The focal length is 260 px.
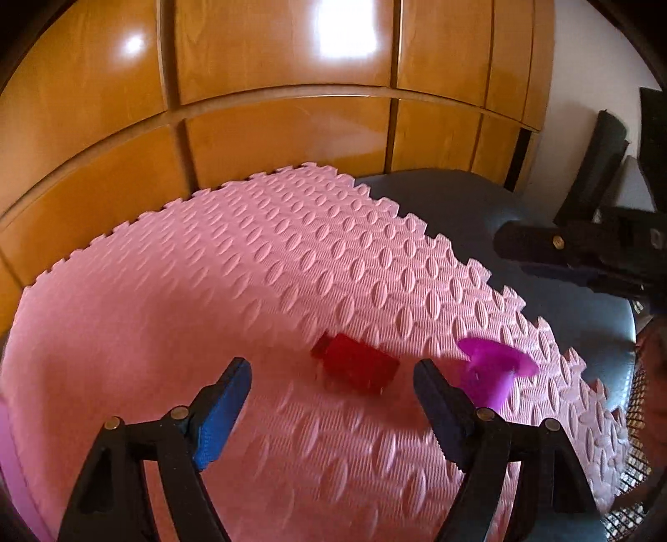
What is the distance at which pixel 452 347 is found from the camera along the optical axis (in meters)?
0.164

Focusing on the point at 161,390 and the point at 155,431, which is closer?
the point at 155,431

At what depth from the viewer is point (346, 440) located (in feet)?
0.402

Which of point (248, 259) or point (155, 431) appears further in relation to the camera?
point (248, 259)

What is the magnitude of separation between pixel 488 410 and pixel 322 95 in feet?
1.458

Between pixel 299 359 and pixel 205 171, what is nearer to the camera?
pixel 299 359

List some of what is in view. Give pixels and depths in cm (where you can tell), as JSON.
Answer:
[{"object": "pink foam mat", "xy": [250, 271], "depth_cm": 21.1}, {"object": "red block", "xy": [354, 364]}, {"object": "purple flanged cup", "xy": [494, 367], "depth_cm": 11.3}]

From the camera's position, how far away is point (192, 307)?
0.597 feet

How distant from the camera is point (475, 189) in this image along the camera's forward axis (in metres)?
0.438

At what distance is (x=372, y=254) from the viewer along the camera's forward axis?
0.754 feet

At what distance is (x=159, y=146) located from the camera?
9.86 inches

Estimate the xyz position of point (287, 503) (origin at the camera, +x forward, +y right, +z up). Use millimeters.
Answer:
(96, -23, -108)

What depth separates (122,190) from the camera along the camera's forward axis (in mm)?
252

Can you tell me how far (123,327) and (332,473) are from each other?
0.196m

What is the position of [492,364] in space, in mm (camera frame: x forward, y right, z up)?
(114, 86, -39)

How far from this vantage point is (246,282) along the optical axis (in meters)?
0.202

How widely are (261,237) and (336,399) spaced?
172 millimetres

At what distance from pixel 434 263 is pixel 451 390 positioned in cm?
16.1
